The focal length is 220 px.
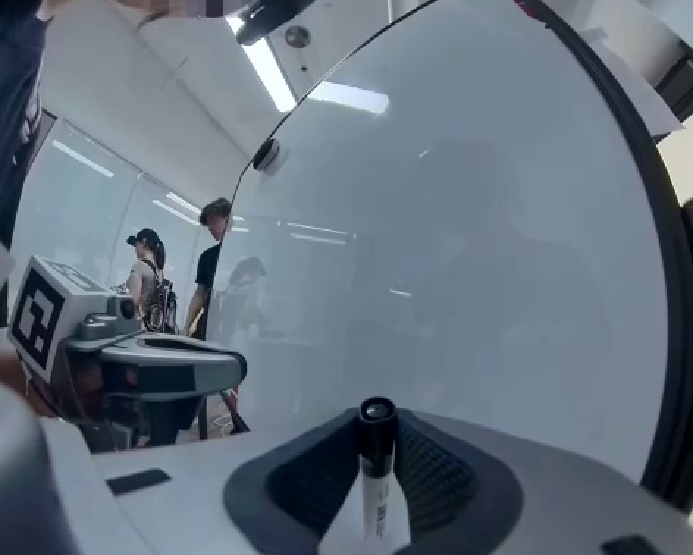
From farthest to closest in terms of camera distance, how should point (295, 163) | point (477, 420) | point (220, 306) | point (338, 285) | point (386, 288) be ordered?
point (220, 306), point (295, 163), point (338, 285), point (386, 288), point (477, 420)

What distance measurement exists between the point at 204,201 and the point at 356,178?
338.9cm

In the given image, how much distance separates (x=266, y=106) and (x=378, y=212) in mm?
3064

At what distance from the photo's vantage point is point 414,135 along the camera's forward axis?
0.212 meters

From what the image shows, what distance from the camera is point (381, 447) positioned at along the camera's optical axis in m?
0.090

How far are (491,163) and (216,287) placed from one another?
98.2 cm

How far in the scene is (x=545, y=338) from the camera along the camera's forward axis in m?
0.094

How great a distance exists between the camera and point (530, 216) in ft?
0.376

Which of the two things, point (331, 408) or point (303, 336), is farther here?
point (303, 336)

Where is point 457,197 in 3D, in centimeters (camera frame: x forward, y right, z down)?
(16.0, 8.7, -6.6)

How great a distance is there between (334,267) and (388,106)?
0.759 feet

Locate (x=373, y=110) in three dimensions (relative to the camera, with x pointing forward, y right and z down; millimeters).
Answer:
(287, 33, -245)

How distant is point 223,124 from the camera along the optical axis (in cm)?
258.6

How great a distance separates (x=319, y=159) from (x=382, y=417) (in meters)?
0.398

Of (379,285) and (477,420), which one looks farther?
(379,285)

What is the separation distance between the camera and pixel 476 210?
14.6 centimetres

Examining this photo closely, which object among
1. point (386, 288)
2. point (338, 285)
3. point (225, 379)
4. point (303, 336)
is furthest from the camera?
point (303, 336)

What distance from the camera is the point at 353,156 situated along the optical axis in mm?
293

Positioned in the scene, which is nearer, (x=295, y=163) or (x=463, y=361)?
(x=463, y=361)

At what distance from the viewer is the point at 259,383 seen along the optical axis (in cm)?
37.3

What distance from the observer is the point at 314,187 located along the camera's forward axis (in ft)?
1.167

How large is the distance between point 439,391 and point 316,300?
18.5 cm

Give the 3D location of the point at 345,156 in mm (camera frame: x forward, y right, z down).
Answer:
(307, -4, -176)
